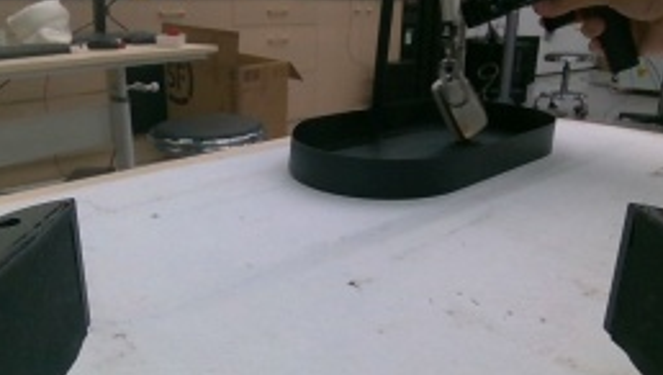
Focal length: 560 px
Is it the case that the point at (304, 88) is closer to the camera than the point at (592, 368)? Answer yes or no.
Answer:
No.
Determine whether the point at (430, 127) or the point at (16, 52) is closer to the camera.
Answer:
The point at (430, 127).
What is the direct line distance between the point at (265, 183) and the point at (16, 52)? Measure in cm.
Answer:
125.4 cm.
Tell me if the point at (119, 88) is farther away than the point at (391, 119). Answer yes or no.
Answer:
Yes.
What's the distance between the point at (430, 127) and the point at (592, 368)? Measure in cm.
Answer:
43.0 cm.
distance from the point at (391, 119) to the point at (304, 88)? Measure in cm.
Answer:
250.2 cm.
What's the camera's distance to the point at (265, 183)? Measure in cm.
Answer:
44.1 cm.
